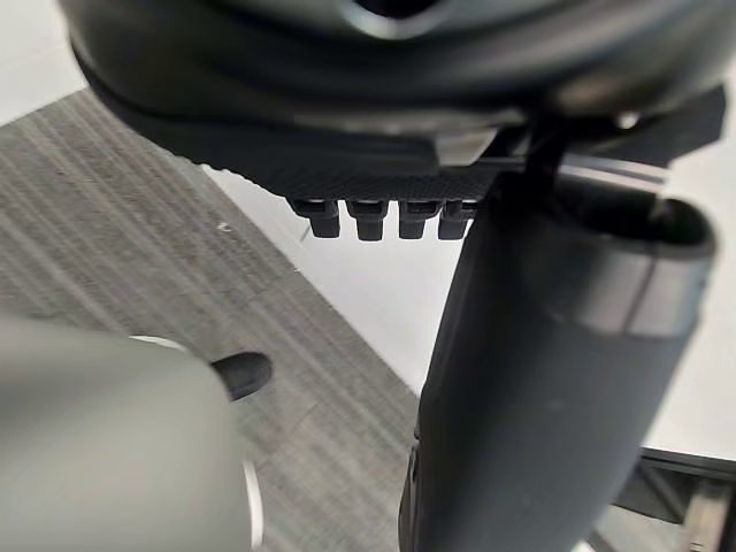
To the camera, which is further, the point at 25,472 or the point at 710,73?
the point at 25,472

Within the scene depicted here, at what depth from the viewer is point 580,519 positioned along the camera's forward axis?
6.1cm

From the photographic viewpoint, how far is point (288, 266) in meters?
0.638

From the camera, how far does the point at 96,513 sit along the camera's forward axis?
4.74 inches

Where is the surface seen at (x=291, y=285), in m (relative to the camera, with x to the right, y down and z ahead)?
(-0.170, -0.014, 0.635)

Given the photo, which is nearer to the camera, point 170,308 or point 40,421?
point 40,421

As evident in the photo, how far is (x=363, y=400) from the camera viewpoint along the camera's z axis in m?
0.654

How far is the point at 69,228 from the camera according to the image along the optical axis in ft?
1.709

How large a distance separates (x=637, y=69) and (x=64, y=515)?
183mm

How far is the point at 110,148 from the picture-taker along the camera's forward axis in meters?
0.559

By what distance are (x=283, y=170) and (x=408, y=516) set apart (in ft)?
0.285

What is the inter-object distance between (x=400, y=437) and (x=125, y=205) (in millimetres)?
631

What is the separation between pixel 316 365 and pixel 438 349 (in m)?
0.590

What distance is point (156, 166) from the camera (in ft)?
1.908

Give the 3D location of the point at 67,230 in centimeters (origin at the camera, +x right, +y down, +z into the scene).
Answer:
(-48.2, -9.6, 52.0)

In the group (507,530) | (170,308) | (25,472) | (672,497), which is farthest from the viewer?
(170,308)

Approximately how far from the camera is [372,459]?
2.114 feet

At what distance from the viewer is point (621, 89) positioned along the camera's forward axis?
43mm

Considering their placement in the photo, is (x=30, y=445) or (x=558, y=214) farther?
(x=30, y=445)

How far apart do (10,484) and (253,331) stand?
50.3cm

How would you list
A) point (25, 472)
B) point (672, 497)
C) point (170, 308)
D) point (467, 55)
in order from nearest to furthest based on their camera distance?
1. point (467, 55)
2. point (25, 472)
3. point (672, 497)
4. point (170, 308)

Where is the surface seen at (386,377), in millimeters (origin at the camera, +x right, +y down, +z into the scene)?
(8, 167, 679)

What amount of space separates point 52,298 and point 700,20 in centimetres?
70.5
